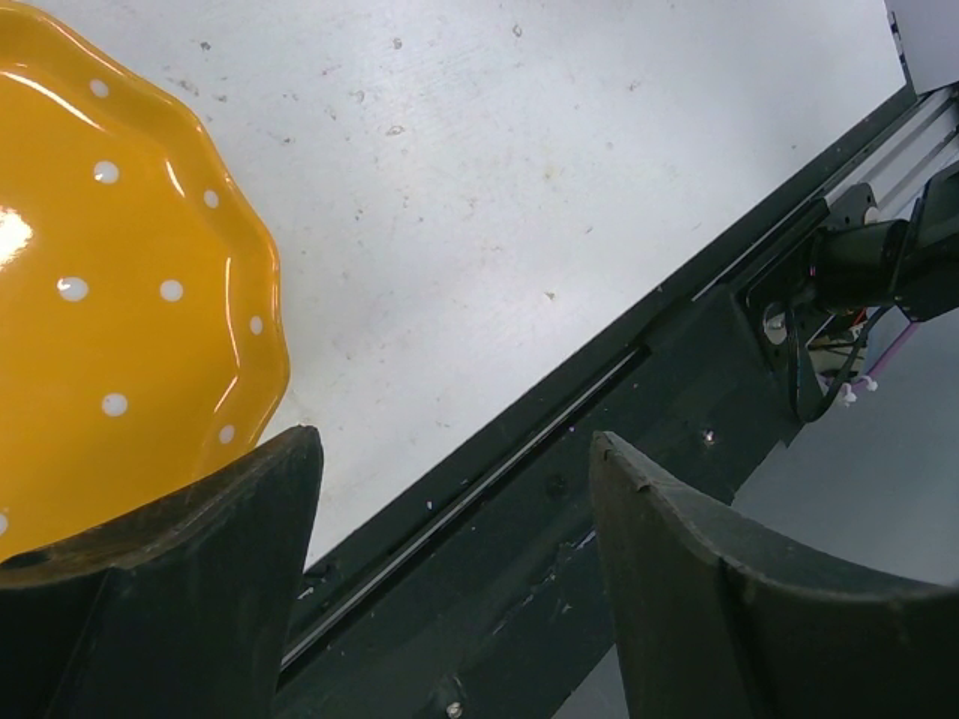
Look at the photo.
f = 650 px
The gripper needs to line up with the orange white-dotted scalloped plate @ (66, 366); what side-to-side move does that take in centimetres?
Answer: 13.1 cm left
